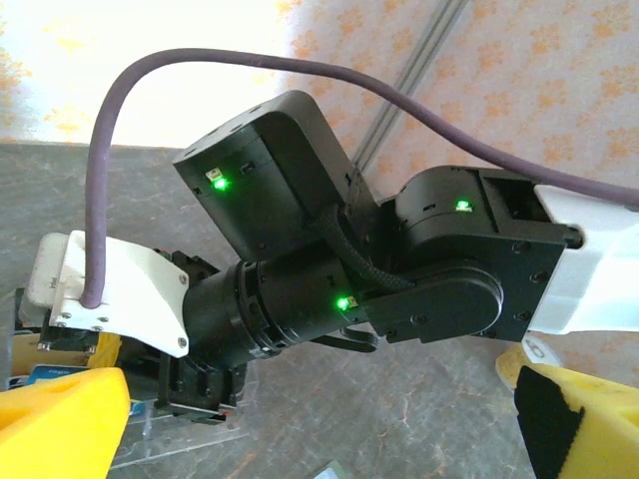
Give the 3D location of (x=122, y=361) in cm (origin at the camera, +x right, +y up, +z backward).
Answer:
(-11.0, -7.0, -22.4)

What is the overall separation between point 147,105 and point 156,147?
0.252 feet

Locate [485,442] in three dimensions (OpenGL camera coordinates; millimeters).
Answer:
(225, -266, -513)

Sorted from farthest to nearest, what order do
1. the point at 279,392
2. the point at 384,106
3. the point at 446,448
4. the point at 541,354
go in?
the point at 384,106, the point at 541,354, the point at 446,448, the point at 279,392

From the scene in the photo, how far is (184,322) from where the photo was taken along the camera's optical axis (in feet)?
0.721

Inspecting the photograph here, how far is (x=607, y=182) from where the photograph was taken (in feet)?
2.023

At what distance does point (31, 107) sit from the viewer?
537mm

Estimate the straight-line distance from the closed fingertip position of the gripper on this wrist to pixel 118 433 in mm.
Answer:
49

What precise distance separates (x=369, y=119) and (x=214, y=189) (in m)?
0.810

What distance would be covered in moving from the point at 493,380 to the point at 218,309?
544 mm

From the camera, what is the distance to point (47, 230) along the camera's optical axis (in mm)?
468

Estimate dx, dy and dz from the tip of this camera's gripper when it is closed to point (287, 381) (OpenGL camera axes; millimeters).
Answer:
(-33, -130, -363)

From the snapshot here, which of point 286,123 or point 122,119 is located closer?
point 286,123

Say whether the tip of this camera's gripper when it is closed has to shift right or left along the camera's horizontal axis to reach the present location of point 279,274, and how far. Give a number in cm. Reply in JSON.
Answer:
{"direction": "left", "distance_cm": 2.0}

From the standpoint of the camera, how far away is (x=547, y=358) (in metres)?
0.597

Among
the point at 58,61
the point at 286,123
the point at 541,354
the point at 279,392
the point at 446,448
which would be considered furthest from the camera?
the point at 541,354

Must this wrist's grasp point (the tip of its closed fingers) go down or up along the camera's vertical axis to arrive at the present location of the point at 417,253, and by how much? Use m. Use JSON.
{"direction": "up", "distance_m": 0.029}

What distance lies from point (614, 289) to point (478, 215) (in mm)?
65

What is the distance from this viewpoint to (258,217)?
179 mm

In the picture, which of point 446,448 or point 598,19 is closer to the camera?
point 446,448

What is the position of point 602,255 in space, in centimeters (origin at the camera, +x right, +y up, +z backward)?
(11.5, -0.6, -15.5)

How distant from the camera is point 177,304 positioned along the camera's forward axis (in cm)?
22.0

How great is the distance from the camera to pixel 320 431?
0.430 meters

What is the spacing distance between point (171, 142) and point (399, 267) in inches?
24.44

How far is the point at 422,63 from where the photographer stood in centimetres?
82.3

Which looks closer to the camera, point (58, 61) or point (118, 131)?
point (58, 61)

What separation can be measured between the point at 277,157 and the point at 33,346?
0.843 feet
